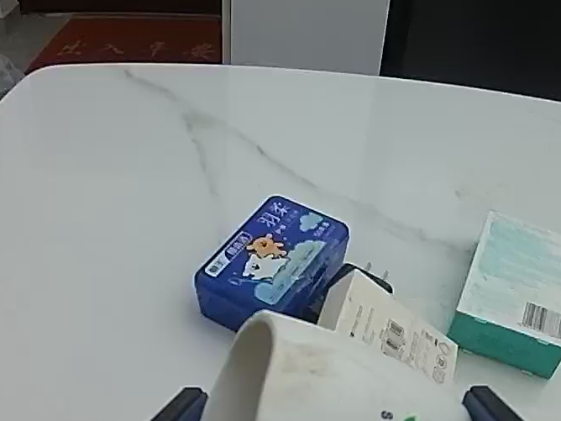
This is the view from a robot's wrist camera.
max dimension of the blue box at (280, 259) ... 0.094 m
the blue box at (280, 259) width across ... 0.063 m
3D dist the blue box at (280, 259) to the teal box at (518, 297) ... 0.142 m
